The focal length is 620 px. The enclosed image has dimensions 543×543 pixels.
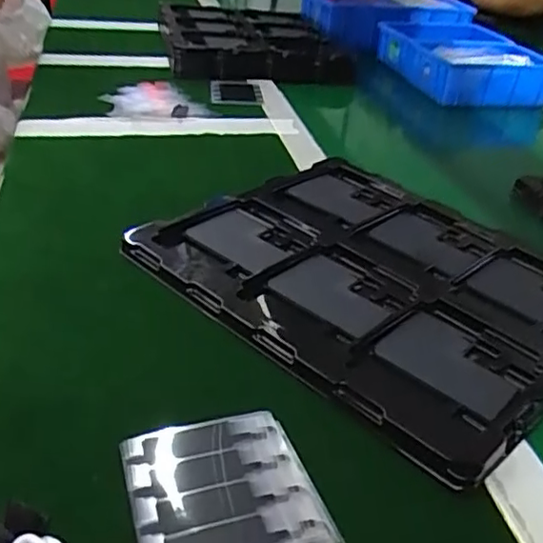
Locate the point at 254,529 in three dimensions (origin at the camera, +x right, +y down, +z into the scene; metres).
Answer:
(-0.008, 0.128, 0.307)

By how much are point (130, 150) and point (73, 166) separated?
0.063 m

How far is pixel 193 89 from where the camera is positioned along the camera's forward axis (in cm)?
84.3

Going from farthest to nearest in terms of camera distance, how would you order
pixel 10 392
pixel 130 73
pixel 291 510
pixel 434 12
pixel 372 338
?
pixel 434 12 → pixel 130 73 → pixel 372 338 → pixel 10 392 → pixel 291 510

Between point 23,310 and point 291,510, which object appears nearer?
point 291,510

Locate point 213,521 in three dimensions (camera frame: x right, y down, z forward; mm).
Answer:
(-29, 125, 310)

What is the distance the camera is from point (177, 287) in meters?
0.464

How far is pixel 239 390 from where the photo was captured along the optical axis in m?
0.383

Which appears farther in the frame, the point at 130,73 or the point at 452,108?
the point at 452,108

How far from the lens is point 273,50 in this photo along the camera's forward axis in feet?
2.986

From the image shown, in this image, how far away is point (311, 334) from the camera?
439 mm

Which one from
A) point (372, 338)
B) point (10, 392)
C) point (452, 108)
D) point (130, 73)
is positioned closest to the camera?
point (10, 392)

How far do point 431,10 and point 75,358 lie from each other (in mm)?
1046

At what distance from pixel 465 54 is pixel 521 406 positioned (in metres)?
0.820

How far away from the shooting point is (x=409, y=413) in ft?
1.291

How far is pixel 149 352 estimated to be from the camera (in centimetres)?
41.2

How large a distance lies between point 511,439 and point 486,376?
0.195ft

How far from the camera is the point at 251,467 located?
1.108 feet

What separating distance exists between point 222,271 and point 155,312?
0.072 meters

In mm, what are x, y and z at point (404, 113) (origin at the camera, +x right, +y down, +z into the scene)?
(212, -252, 989)

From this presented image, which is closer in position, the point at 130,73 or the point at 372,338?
the point at 372,338

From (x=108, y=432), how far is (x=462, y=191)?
39.82 inches

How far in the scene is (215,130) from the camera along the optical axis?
738 mm
